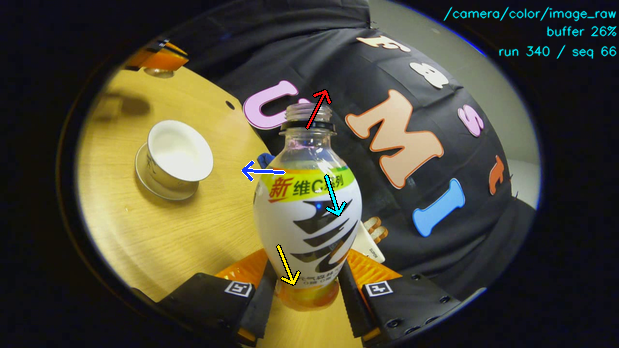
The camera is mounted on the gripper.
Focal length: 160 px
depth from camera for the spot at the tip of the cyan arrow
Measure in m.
Estimated at 0.068 m.
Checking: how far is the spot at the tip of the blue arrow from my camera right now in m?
0.381 m, roughly.
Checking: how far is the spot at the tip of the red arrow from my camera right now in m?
Maybe 0.632 m.
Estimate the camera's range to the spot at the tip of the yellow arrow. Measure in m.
Around 0.080 m.
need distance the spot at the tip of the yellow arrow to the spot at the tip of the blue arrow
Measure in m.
Straight line: 0.359 m.
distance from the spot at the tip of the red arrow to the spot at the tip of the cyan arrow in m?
About 0.750 m apart.
